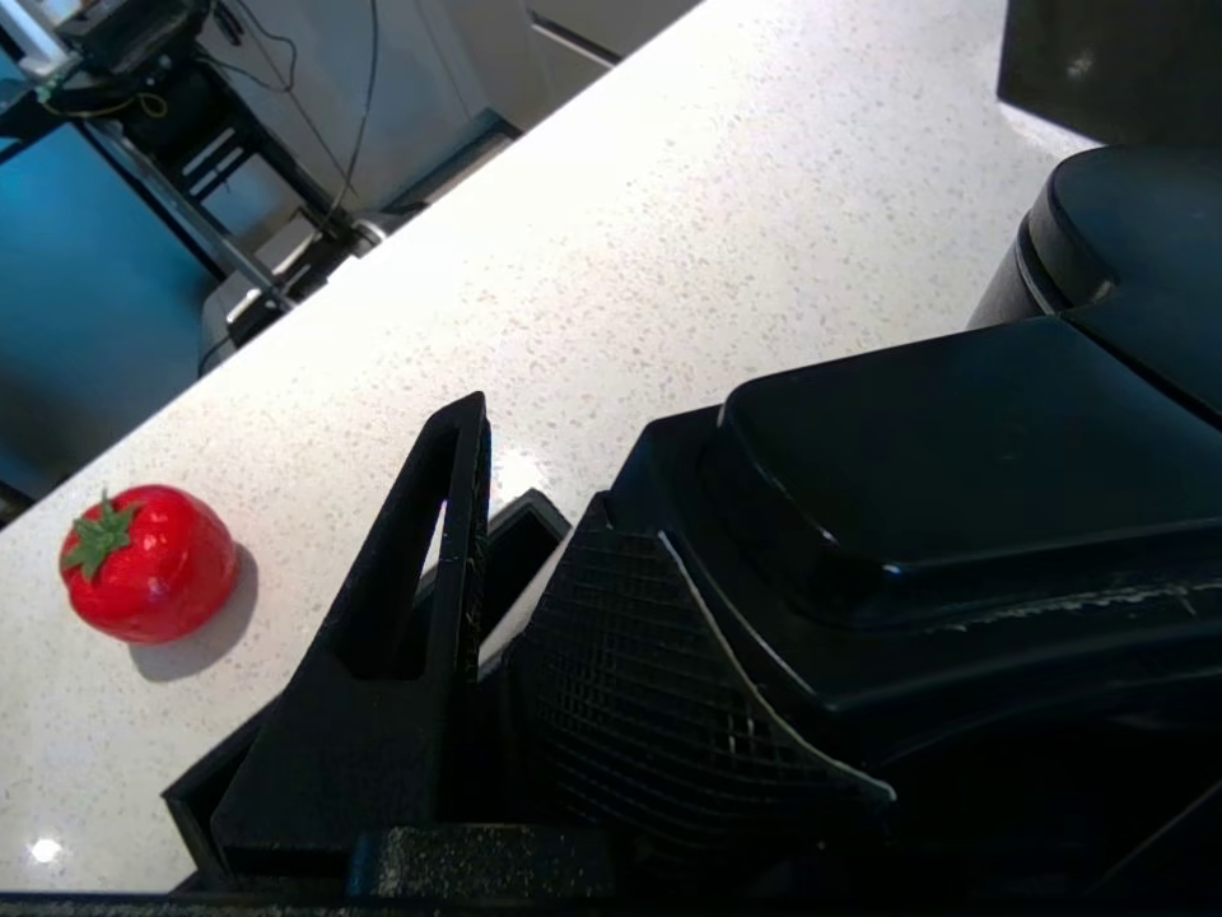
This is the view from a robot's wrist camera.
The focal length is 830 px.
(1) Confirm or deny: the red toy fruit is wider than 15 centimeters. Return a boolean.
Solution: false
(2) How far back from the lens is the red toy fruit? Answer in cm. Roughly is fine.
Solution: about 38 centimeters
